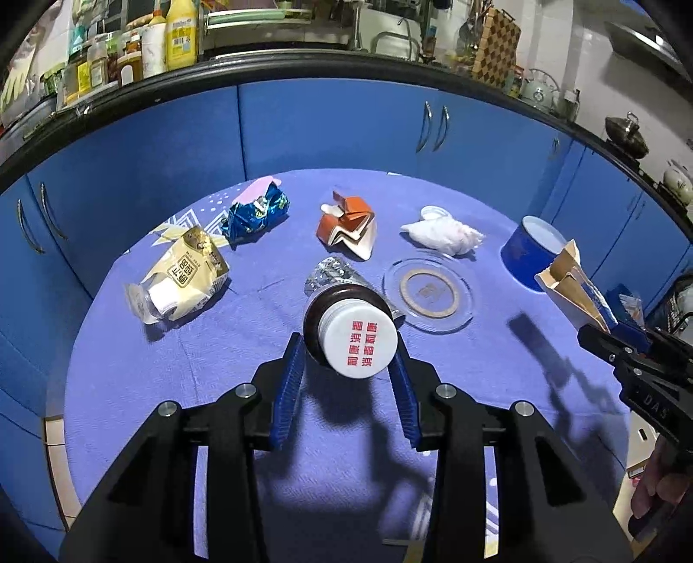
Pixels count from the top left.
Is the spot at [345, 251] less than 50 centimeters away from where the picture was taken?
=> Yep
How far does the camera sit from the spot at [283, 464] in cm? Tell me briefly.
=> Roughly 12.4 centimeters.
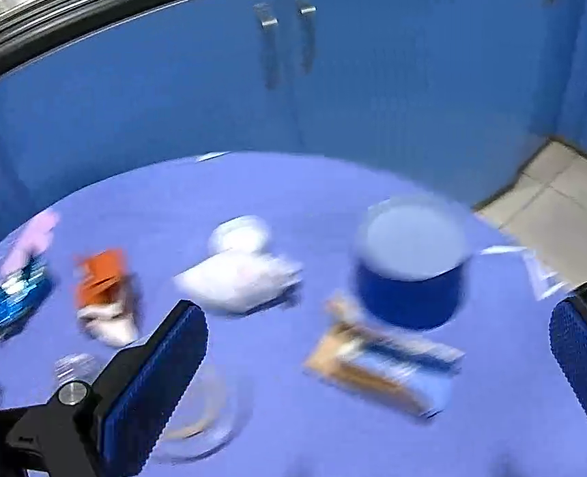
Is the spot at [55, 228] less than 50 centimeters away from where the picture was taken?
=> Yep
How far does the camera sit from the spot at [62, 194] in cm? Tell me briefly.
=> Roughly 43.6 centimeters.
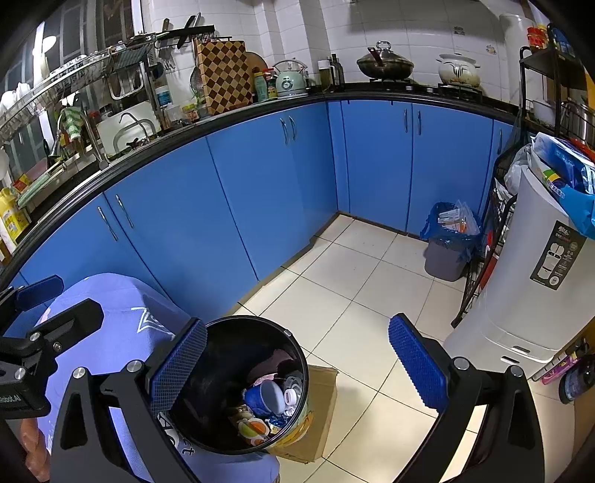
Is the spot at [223, 240] less than 100 centimeters away from where the picture was taken?
=> Yep
How far does the camera sit from the spot at [435, 276] in cm? Tell me briefly.
=> Roughly 96.0 centimeters.
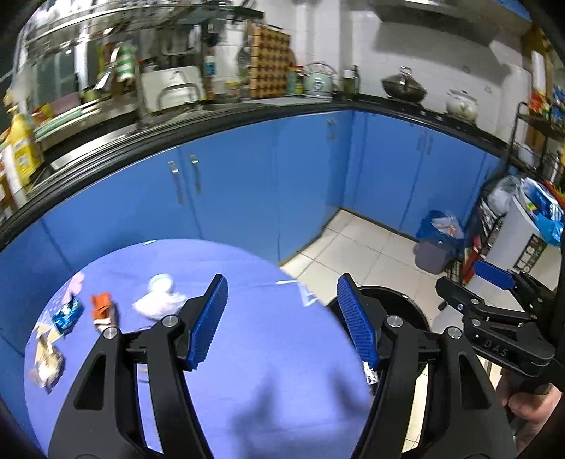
Is the spot at [300, 245] less than 170 centimeters away from where the picture was taken?
=> Yep
How far does the camera sit from the spot at [281, 335] in cm? Tell me briefly.
=> Roughly 25.3 centimeters.
